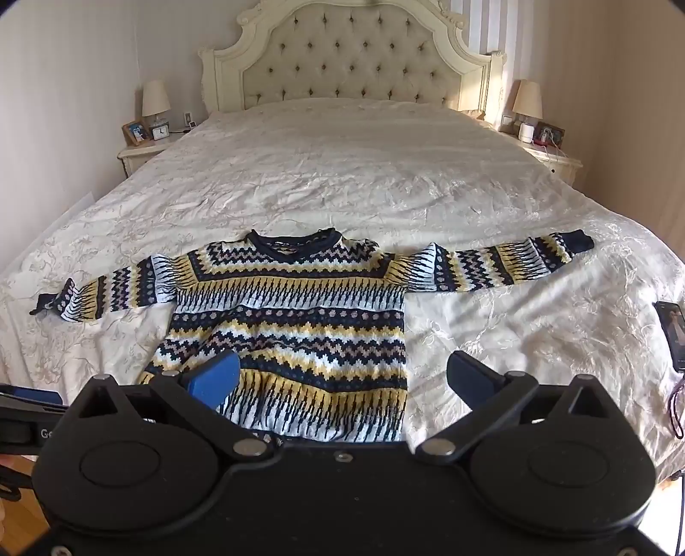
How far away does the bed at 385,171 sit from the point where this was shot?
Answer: 96.0 centimetres
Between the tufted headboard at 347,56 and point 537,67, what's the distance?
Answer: 122.6 centimetres
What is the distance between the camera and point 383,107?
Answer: 149.3 centimetres
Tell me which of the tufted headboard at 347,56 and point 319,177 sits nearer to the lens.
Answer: point 319,177
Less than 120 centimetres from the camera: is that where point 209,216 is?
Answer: yep
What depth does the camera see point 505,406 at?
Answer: 7.1 centimetres
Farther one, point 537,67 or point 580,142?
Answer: point 580,142
